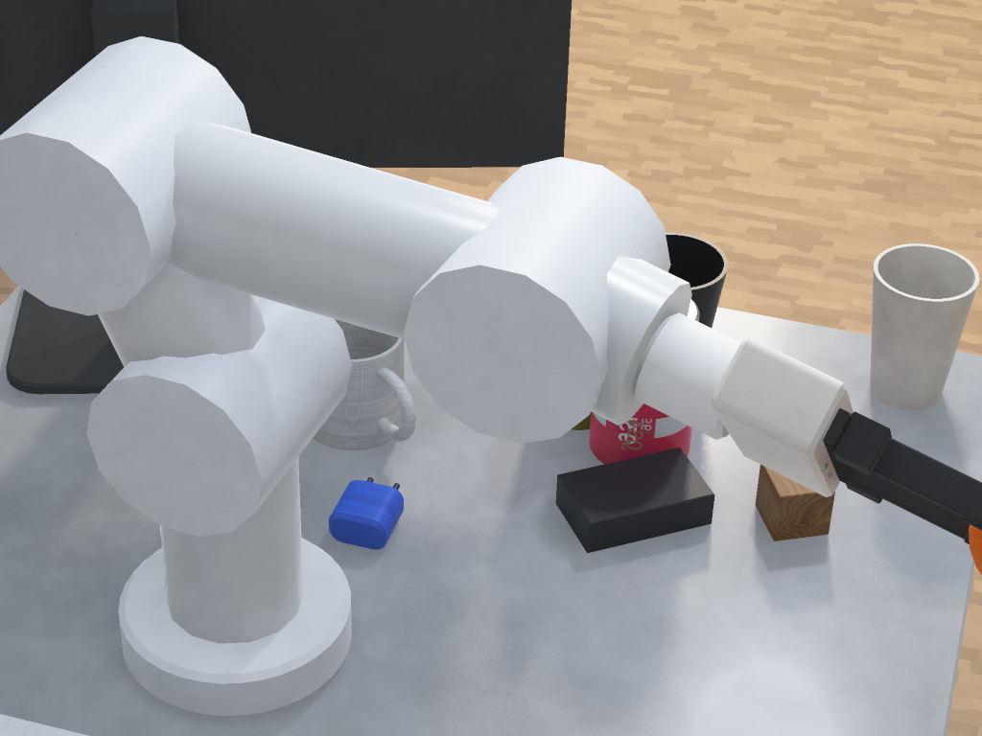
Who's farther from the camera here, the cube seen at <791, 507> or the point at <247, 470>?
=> That would be the cube seen at <791, 507>.
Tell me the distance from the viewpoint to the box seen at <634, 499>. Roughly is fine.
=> It's roughly 1.4 m from the lens.
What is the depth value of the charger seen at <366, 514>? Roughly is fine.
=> Its depth is about 1.4 m.
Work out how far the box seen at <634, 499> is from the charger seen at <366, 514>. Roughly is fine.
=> Just about 0.2 m.
